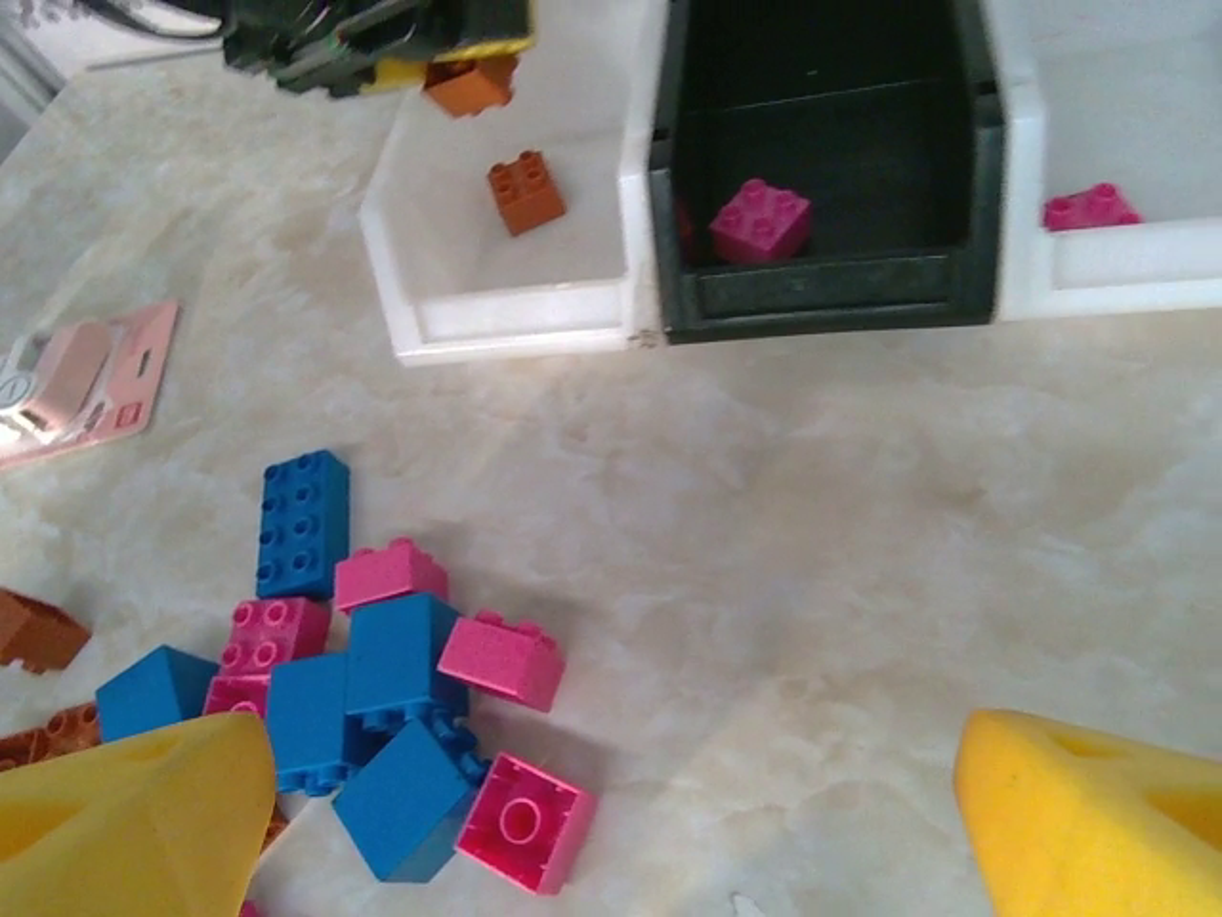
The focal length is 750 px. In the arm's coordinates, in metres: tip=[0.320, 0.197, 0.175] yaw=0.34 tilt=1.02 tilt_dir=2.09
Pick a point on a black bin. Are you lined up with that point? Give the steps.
Black bin: at (831, 297)
Where the gripper would land if lowered straight down: (766, 850)
Error right in the picture ≈ 0.049 m
Error up in the picture ≈ 0.180 m
Picture right, in the arm's axes = (cos(yaw), sin(yaw)) = (cos(0.34), sin(0.34)) = (0.943, 0.333)
Picture up, in the arm's axes = (-sin(yaw), cos(yaw)) = (-0.333, 0.943)
Move = error right · picture right + error up · picture up = 0.049 · (0.943, 0.333) + 0.180 · (-0.333, 0.943) = (-0.014, 0.186) m
Target = tip + move = (0.320, 0.197) + (-0.014, 0.186) = (0.306, 0.383) m
Distance to move = √((-0.014)² + 0.186²) = 0.187 m
Lined up (within 0.02 m)? 0.187 ≥ 0.02, so no
